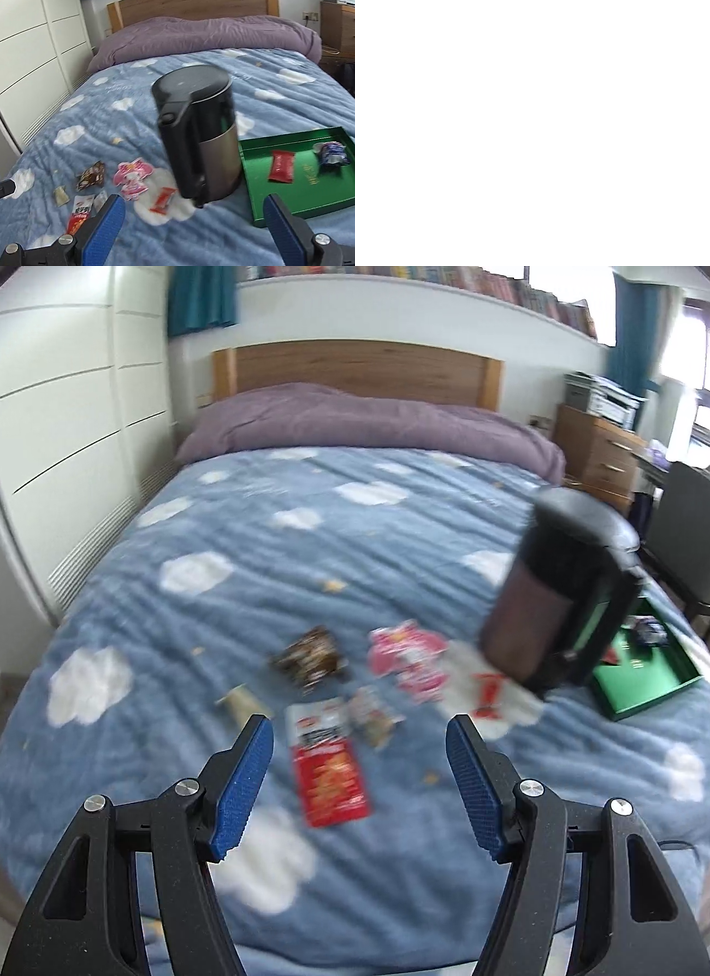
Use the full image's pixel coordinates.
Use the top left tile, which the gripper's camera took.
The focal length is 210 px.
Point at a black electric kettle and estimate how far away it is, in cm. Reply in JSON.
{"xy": [200, 137], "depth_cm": 31.8}
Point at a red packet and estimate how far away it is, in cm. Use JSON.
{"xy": [282, 171], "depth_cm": 42.3}
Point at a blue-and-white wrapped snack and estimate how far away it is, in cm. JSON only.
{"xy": [331, 153], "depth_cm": 39.1}
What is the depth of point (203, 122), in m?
0.303
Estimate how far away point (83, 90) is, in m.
1.063
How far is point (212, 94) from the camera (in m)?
0.284
